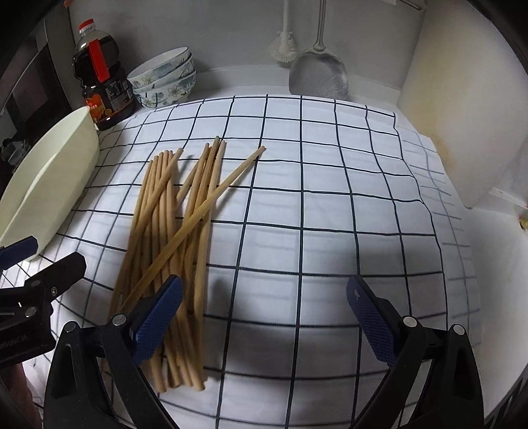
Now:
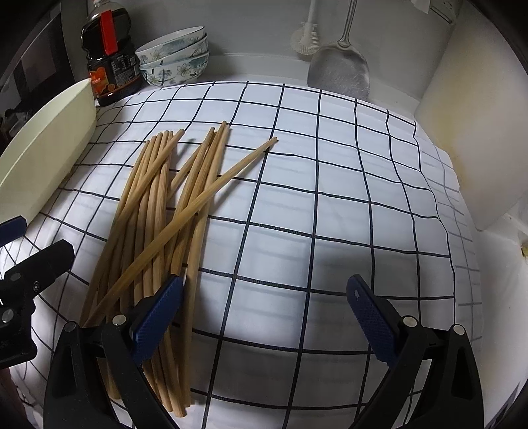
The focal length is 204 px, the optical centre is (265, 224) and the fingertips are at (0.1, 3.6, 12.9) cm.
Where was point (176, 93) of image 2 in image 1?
[171, 113]
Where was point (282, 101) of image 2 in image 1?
[267, 111]
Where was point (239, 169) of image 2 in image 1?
[234, 178]
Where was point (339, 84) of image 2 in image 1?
[319, 87]
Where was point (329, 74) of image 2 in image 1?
[309, 79]
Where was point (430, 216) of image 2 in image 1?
[413, 199]
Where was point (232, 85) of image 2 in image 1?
[221, 101]
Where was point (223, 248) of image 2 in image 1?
[225, 245]
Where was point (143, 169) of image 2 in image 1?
[150, 186]
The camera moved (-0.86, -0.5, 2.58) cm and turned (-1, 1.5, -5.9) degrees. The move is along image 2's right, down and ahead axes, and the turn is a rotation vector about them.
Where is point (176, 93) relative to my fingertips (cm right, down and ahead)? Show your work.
Match in image 1: (171, 113)
Lens distortion: too large to triangulate
Estimated depth ≈ 21.4 cm
Right of the camera ≈ -12.0 cm
Down from the camera ≈ -17.9 cm
From the fingertips = (right, down, depth) - fingertips = (-12.0, -17.9, 21.4) - (0.1, 3.6, 12.9) = (-12.1, -21.5, 8.5) cm
Would the fingertips close on that exact spot? no
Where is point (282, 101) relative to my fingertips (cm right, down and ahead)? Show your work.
Match in image 1: (267, 111)
Lens distortion: too large to triangulate
Estimated depth ≈ 21.2 cm
Right of the camera ≈ 2.1 cm
Down from the camera ≈ -14.9 cm
From the fingertips = (right, down, depth) - fingertips = (2.1, -14.9, 21.2) - (0.1, 3.6, 12.9) = (2.0, -18.5, 8.3) cm
Would the fingertips close on that exact spot? no
